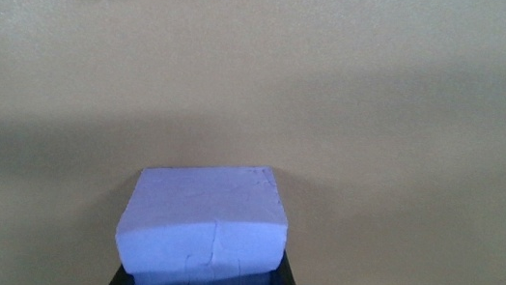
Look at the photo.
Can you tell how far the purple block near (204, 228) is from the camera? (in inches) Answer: 5.1 inches
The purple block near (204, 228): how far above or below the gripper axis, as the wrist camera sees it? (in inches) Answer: up 1.1 inches
